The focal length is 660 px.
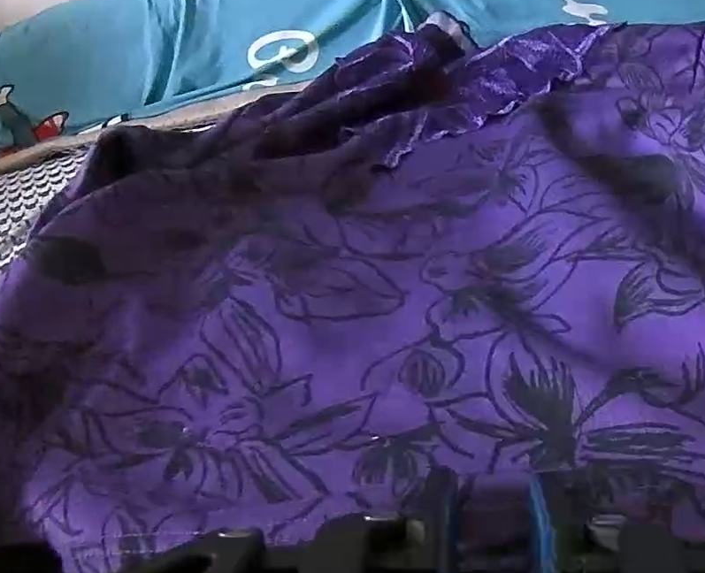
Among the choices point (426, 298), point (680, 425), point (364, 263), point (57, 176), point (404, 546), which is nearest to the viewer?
point (404, 546)

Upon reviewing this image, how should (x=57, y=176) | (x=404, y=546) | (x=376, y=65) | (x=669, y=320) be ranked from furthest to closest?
(x=57, y=176), (x=376, y=65), (x=669, y=320), (x=404, y=546)

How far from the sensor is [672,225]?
28.4 cm

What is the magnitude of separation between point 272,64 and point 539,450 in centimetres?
52.7

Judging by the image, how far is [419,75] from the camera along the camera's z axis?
18.43 inches

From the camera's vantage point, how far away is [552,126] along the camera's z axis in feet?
1.21

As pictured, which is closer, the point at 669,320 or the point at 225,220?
the point at 669,320

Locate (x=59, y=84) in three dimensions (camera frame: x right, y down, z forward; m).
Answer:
(-0.356, -0.238, 0.713)

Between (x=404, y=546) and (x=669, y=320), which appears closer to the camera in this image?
(x=404, y=546)

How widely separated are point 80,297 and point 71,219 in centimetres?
4.8

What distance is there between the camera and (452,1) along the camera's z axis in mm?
548

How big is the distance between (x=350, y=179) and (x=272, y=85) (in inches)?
10.24

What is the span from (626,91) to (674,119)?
0.08 m

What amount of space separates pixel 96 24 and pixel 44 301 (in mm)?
504

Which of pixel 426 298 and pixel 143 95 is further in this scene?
pixel 143 95

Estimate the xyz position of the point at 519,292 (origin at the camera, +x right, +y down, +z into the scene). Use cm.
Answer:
(6.7, 0.2, 26.4)

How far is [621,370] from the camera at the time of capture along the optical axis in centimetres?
20.4

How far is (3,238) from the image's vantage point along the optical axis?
20.98 inches

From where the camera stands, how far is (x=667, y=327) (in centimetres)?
21.3

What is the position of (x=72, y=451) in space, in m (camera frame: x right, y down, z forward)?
(-0.110, 0.060, 0.236)

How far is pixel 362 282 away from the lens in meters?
0.29

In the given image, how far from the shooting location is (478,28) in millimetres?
548

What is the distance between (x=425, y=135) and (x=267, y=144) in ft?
0.35
